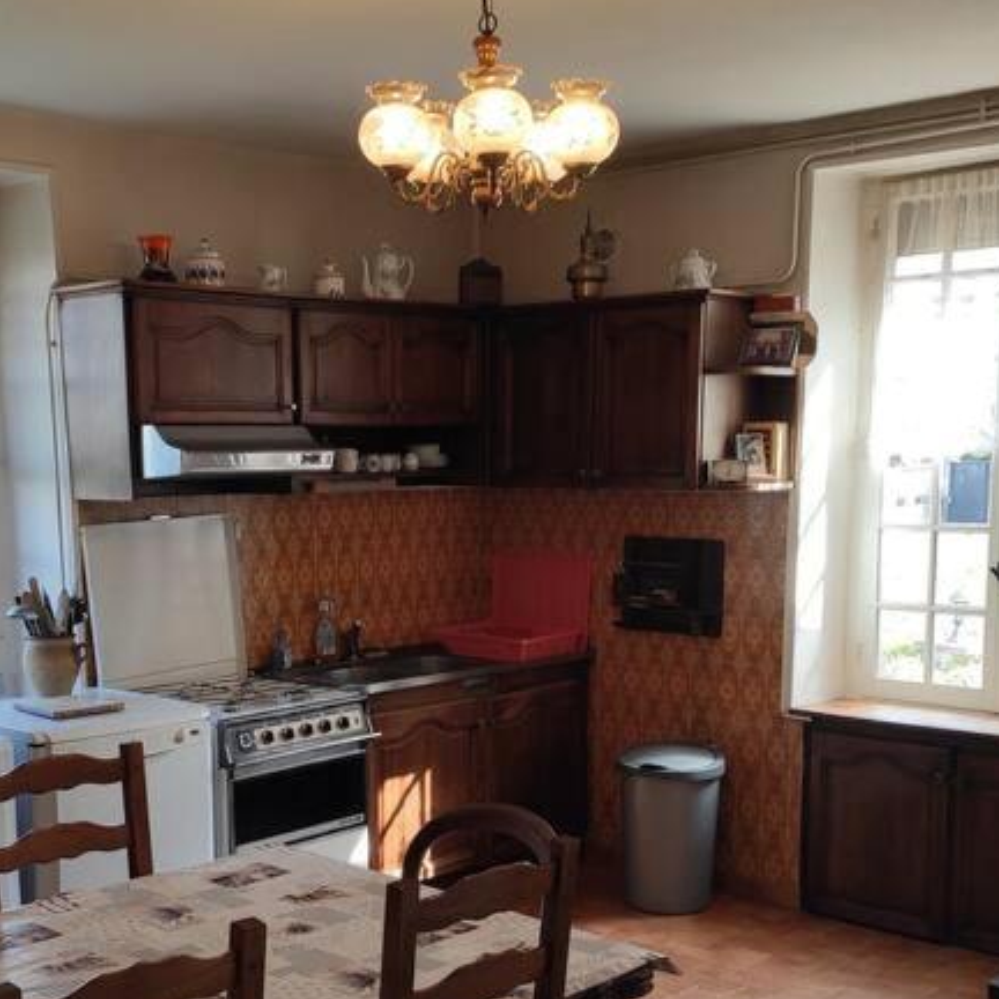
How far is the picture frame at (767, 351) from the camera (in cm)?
521.9
